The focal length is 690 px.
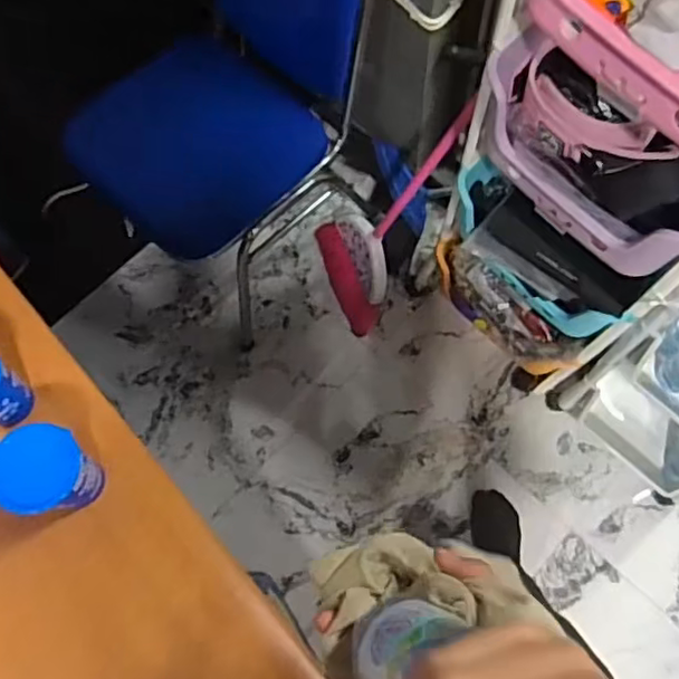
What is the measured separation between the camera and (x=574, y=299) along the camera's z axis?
1.198m

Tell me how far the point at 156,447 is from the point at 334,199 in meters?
0.814

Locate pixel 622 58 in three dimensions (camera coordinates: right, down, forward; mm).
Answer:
(308, -303, 717)

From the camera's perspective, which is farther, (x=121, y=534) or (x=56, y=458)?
(x=121, y=534)

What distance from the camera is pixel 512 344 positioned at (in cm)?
150.0

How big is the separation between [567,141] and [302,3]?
2.690 ft

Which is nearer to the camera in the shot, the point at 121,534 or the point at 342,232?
the point at 121,534

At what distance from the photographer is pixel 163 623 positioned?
0.785 metres

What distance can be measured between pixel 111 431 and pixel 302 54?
108.9cm

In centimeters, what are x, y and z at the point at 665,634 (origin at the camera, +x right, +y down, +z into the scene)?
(75.9, 68.3, 153.2)

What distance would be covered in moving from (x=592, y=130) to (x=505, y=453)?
0.940m

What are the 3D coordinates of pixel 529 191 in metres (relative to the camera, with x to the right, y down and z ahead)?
(0.299, -0.229, 1.042)

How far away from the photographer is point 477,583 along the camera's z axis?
16.20 inches

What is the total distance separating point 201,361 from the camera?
5.923 feet

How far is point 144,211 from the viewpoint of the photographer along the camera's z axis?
185.8 cm

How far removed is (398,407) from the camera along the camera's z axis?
1.722m

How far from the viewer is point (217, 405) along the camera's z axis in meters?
1.756

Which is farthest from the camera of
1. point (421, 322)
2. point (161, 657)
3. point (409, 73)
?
point (421, 322)

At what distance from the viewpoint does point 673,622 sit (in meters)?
1.538

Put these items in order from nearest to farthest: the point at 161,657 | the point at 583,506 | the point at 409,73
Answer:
the point at 161,657
the point at 409,73
the point at 583,506

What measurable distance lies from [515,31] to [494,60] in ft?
0.152

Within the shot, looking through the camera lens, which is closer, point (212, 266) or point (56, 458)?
point (56, 458)

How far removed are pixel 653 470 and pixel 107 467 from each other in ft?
4.150
